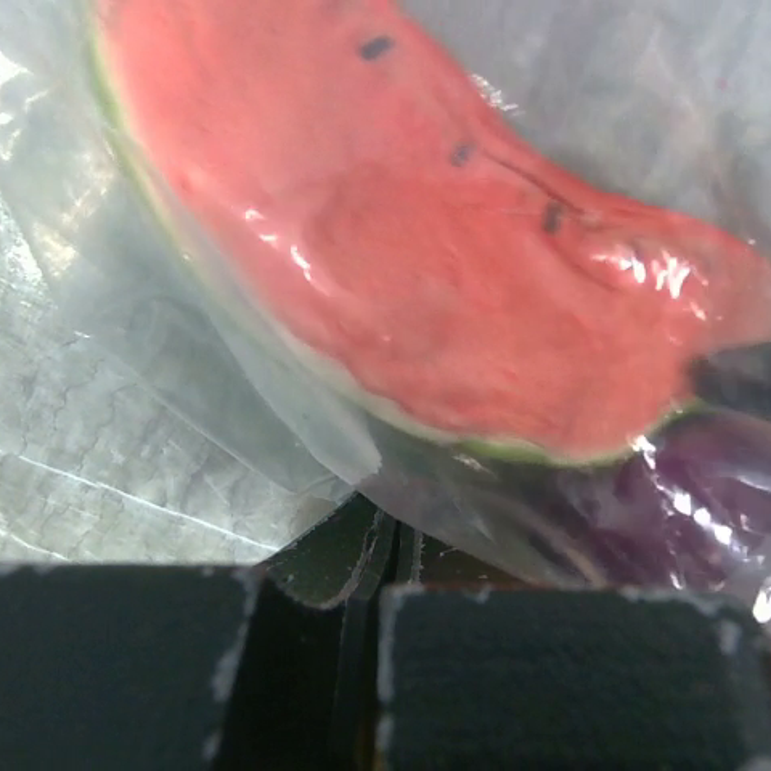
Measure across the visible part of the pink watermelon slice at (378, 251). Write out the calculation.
Real size ≈ 6.2 cm
Edges: (311, 350), (484, 95)
Apparent size = √((484 − 311)² + (350 − 95)²) = 308 px
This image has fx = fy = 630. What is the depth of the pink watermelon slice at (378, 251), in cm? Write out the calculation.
Distance = focal length × real size ÷ apparent size = 630 × 6.2 ÷ 308 = 12.7 cm
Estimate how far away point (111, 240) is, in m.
0.122
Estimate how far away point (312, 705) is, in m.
0.052
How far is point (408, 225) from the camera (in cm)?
12.3
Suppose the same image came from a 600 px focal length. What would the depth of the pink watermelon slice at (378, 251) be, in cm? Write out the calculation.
Distance = focal length × real size ÷ apparent size = 600 × 6.2 ÷ 308 = 12.1 cm
